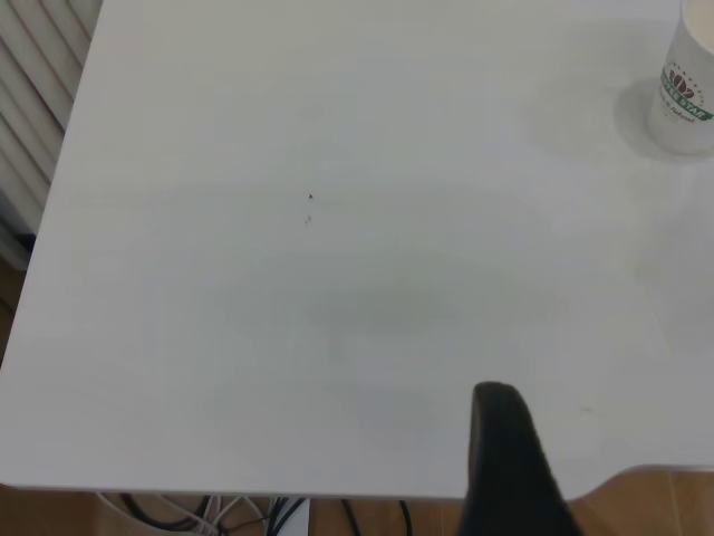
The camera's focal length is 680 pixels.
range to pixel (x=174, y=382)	51.2 cm.
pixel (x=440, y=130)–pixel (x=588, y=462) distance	29.9 cm.
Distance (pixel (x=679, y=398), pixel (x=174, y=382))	36.5 cm.
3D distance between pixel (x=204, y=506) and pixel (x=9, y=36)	88.3 cm.
